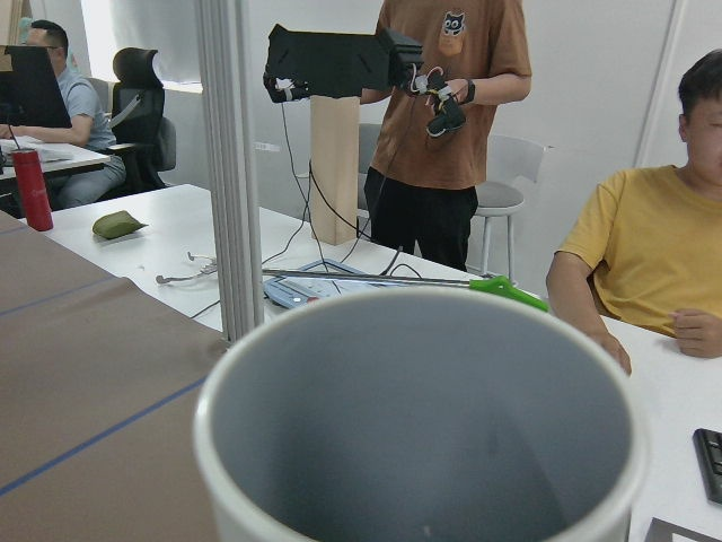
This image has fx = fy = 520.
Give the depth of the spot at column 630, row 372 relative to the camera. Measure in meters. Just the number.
0.906

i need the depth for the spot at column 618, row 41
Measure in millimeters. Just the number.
2011

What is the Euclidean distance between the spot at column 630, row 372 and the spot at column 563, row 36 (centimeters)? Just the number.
168.9

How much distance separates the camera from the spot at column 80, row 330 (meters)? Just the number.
0.825

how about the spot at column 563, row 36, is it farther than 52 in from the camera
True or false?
true

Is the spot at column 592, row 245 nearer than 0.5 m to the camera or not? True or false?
false

